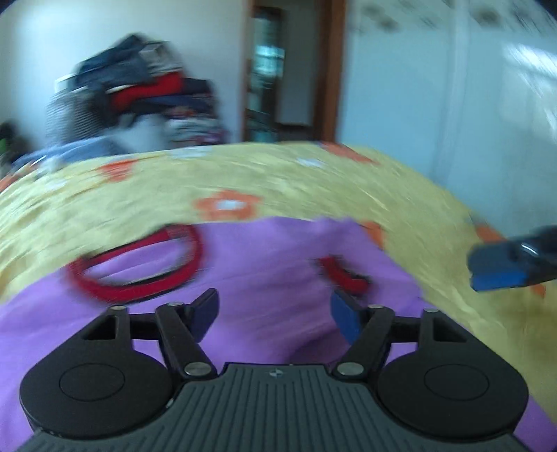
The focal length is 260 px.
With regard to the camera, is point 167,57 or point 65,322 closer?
point 65,322

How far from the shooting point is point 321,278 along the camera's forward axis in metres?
0.247

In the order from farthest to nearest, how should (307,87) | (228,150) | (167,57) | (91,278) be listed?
1. (307,87)
2. (167,57)
3. (228,150)
4. (91,278)

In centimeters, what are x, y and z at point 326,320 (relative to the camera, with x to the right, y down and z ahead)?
(4.2, 7.3, 20.6)

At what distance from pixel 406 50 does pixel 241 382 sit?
3.991ft

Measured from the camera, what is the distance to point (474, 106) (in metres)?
0.559

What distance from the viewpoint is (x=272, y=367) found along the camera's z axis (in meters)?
0.061

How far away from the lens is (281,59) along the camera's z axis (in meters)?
3.294

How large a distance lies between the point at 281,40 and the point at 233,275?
4.001 m

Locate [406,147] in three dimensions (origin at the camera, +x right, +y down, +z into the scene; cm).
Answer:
(54.2, -35.6, 93.4)

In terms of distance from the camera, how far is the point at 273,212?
0.363 meters

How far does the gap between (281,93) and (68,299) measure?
13.418ft

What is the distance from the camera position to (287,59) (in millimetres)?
3280

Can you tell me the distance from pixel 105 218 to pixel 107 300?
186 millimetres

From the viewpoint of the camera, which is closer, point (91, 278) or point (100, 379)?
point (100, 379)

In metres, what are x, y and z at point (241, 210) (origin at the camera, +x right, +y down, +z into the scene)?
(-0.049, -0.031, 0.363)

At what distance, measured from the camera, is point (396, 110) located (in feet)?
3.105

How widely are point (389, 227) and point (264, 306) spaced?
23.0cm

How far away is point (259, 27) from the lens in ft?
9.426

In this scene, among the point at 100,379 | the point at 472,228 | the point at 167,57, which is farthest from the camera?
the point at 167,57

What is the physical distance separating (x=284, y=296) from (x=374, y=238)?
16.1 centimetres

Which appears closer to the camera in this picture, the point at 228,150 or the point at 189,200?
the point at 189,200

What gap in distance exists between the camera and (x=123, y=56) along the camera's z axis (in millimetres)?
1361
